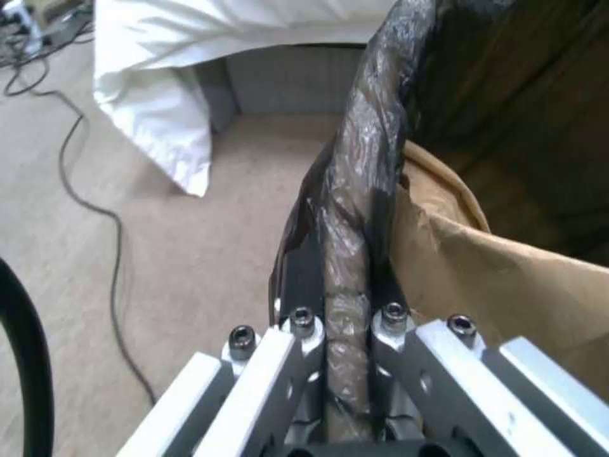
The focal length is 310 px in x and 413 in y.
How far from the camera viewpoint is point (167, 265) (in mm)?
697

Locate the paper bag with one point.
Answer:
(495, 280)

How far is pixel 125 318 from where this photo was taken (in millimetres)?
643

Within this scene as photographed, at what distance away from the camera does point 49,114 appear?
3.735 ft

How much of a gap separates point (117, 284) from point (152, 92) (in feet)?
1.11

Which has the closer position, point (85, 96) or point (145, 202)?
point (145, 202)

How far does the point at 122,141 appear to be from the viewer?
0.98 m

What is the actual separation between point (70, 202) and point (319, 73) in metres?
0.74

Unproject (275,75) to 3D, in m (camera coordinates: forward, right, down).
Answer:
(0.823, -0.077, -0.306)

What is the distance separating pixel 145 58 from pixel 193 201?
10.39 inches

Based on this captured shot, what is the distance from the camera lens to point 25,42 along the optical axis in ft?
4.90

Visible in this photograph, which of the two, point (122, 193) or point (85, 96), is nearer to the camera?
point (122, 193)

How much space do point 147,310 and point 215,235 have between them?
0.18 metres

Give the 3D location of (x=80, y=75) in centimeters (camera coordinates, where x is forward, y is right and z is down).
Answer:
(127.6, -92.7, -48.1)

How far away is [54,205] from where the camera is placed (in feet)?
2.84

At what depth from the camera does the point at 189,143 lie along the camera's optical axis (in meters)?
0.79

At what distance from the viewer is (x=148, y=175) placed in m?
0.88

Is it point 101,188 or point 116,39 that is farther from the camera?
point 101,188
